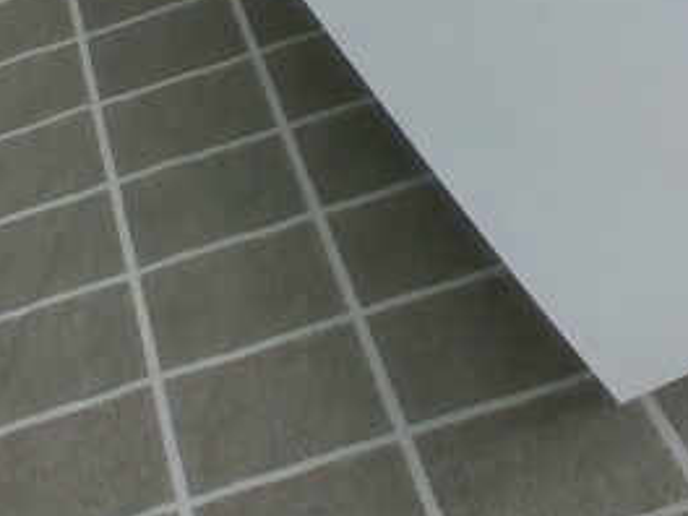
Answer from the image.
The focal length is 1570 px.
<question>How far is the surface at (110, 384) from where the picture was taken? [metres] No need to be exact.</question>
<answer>Maybe 0.39 m.</answer>
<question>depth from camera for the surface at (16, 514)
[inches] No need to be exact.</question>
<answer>Close to 14 in.</answer>
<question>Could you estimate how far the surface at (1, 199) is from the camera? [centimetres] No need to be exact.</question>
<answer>Depth: 45 cm.</answer>
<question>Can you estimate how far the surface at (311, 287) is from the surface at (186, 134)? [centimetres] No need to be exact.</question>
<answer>About 9 cm, straight-line.</answer>
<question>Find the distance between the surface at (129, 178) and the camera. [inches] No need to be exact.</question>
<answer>Depth: 18 in.</answer>
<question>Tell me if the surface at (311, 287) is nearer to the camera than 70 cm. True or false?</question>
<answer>true</answer>
